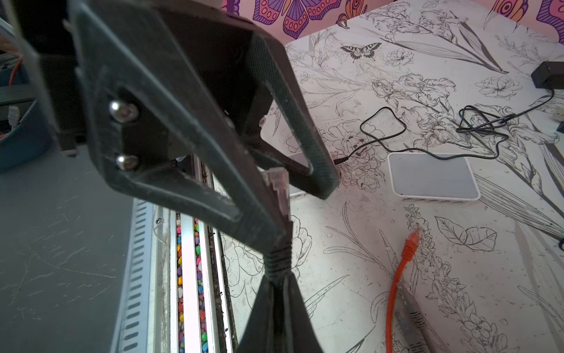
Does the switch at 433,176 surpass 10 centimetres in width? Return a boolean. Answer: False
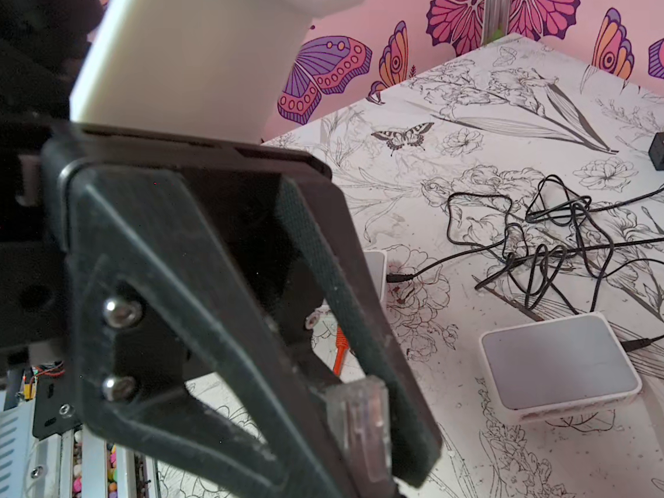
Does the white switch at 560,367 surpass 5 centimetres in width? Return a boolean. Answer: True
